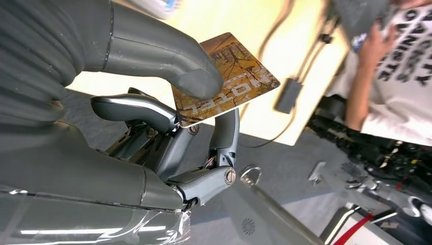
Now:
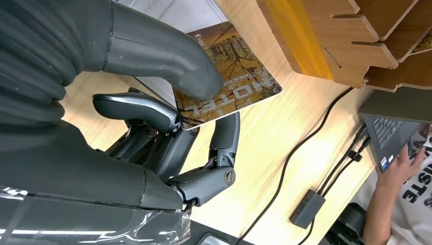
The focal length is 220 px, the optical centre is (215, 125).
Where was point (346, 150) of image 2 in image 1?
[318, 34]
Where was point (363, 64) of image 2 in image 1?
out of view
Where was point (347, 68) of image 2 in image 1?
out of view
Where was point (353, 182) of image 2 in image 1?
[329, 67]
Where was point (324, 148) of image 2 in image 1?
[296, 35]
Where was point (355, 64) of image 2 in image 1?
out of view
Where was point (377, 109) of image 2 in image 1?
out of view
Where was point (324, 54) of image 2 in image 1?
out of view
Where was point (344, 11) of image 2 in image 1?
out of view
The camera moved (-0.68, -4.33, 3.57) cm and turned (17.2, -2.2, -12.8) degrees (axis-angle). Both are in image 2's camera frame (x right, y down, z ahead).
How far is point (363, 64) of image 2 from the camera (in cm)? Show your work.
Same point in image 1: out of view, so can't triangulate
Depth ≈ 17.9 cm
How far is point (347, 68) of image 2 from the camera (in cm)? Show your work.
Same point in image 1: out of view, so can't triangulate
Depth ≈ 19.8 cm
